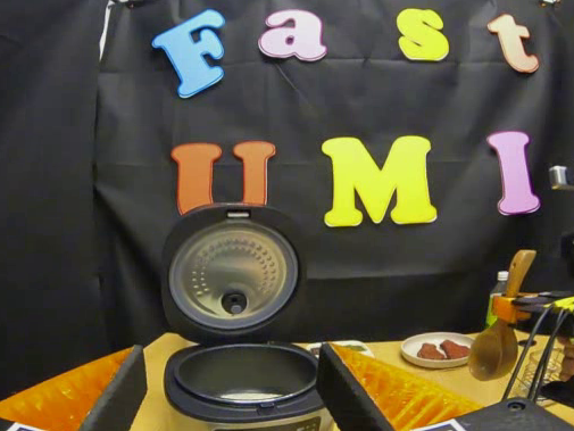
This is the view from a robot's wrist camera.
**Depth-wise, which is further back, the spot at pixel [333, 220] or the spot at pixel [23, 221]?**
spot at pixel [333, 220]

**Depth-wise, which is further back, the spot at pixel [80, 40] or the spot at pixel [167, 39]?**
spot at pixel [167, 39]

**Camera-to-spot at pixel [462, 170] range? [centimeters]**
103.7

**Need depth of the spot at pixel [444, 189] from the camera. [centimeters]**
104.4

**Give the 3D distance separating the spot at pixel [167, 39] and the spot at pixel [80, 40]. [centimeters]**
30.7

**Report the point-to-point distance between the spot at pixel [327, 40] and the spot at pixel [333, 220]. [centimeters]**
67.1

